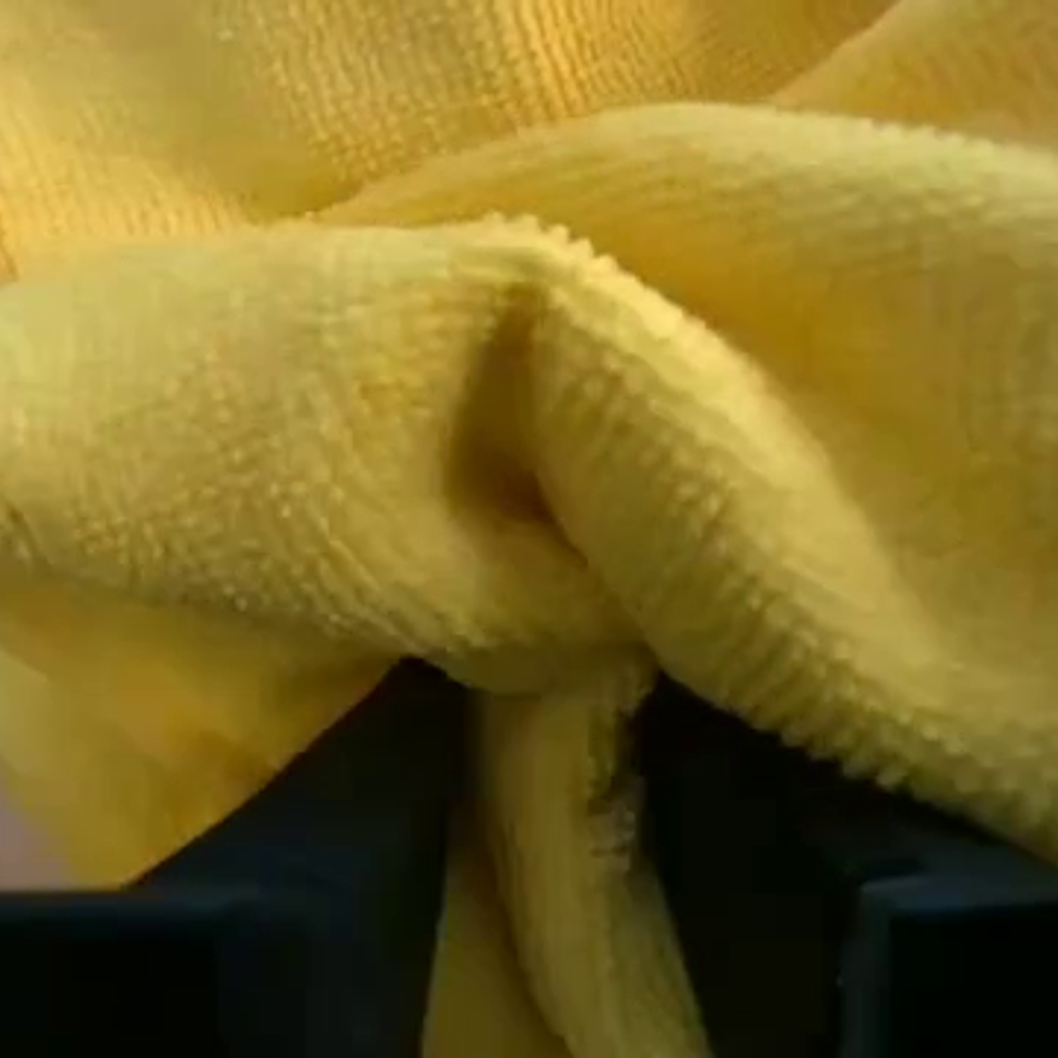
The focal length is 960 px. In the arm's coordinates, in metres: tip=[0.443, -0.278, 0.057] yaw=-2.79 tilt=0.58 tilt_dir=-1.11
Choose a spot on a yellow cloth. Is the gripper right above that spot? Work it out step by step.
Yellow cloth: pixel (771, 348)
Going straight down, the gripper lands at: (555, 694)
Gap right in the picture: about 0.018 m
Gap up in the picture: about 0.028 m
Picture right, in the arm's axes = (cos(yaw), sin(yaw)) = (cos(-2.79), sin(-2.79)) = (-0.939, -0.344)
Picture up, in the arm's axes = (-sin(yaw), cos(yaw)) = (0.344, -0.939)
Move = gap right * picture right + gap up * picture up = 0.018 * (-0.939, -0.344) + 0.028 * (0.344, -0.939) = (-0.007, -0.032) m
Goal = tip + move = (0.443, -0.278) + (-0.007, -0.032) = (0.436, -0.310) m
Length of the move = sqrt((-0.007)^2 + (-0.032)^2) = 0.033 m
Lined up (within 0.02 m)? 0.033 >= 0.02, so no
